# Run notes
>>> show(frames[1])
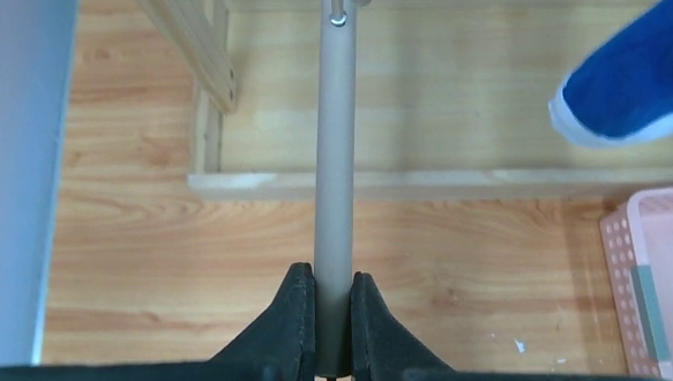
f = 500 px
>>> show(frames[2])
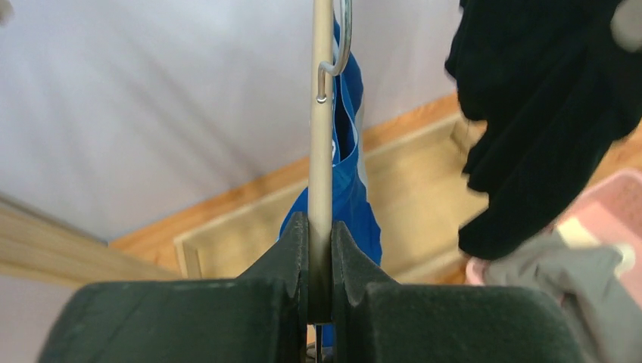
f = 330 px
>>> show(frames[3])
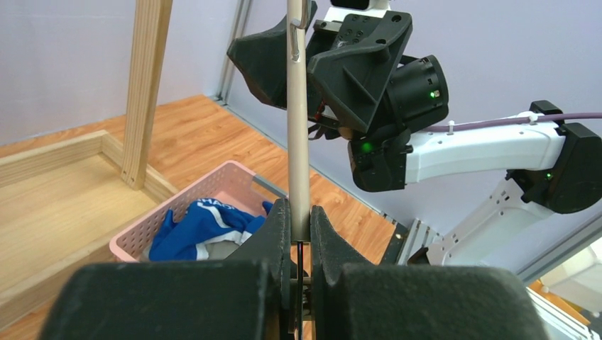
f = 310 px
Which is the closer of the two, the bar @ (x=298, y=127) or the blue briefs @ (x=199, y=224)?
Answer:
bar
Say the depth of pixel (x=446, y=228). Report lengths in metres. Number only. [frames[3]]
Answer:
0.852
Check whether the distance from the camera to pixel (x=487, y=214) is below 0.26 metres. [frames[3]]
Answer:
no
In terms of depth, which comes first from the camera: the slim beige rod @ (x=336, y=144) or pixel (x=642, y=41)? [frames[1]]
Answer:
slim beige rod @ (x=336, y=144)
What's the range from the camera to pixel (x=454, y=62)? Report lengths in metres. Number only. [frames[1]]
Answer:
0.555
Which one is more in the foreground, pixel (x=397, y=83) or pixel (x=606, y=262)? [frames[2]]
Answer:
pixel (x=606, y=262)
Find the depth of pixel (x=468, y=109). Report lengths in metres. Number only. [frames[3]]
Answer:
0.703
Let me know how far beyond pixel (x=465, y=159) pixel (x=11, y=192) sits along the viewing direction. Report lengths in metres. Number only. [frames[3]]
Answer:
0.136
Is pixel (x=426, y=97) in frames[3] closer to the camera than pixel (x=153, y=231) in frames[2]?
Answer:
yes
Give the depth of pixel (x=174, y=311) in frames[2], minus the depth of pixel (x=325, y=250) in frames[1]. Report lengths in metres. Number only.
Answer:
-0.096
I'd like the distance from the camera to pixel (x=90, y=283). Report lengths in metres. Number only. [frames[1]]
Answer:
0.509
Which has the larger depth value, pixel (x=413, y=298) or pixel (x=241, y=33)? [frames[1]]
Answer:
pixel (x=241, y=33)
